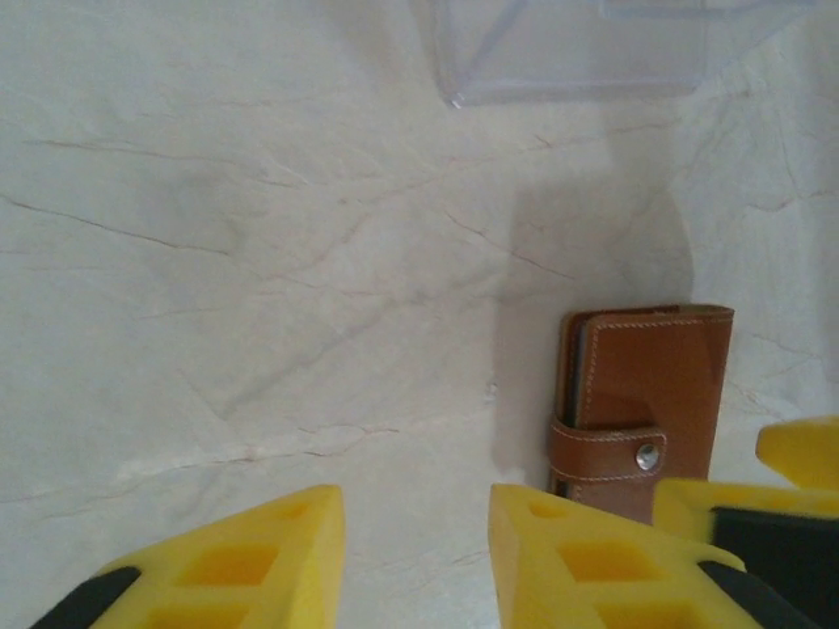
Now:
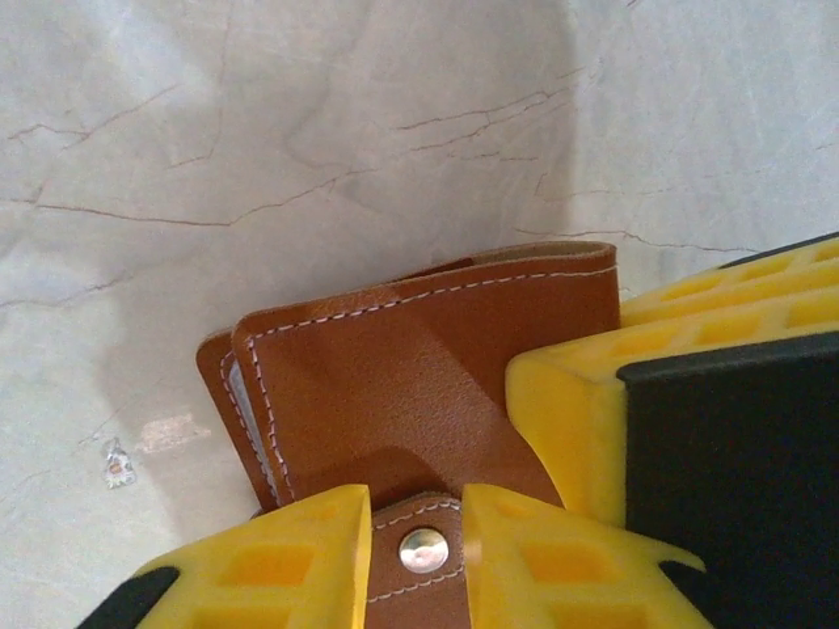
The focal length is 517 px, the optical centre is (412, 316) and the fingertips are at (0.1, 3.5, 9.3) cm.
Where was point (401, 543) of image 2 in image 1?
[638, 449]
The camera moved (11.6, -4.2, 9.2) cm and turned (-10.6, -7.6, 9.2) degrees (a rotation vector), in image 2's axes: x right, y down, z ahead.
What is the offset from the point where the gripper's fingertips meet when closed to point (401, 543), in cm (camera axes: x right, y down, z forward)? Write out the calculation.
In image 1: (638, 449)
Lens distortion: small
With the camera's turn undone = (638, 449) rotated by (10.6, 7.6, -9.2) degrees = (730, 312)
Parallax in x = 730 - 401 = 329 px
Pixels from centre = 730 - 412 = 318 px
Depth = (focal length * move right - pixels from centre * move ahead) / parallax = (517 * 11.6 - 318 * 9.2) / 329 = (5997.2 - 2925.6) / 329 = 3071.6 / 329 = 9.3 cm
Right of the camera = (x - centre x) * depth / focal length = (401 - 412) * 9.3 / 517 = -0.2 cm
Down from the camera = (y - centre y) * depth / focal length = (543 - 316) * 9.3 / 517 = 4.1 cm
Offset = (right, down, depth) - fingertips = (-0.2, 4.1, 9.3) - (0.1, 3.5, 9.3) = (-0.3, 0.6, 0.0) cm
Between the fingers? yes
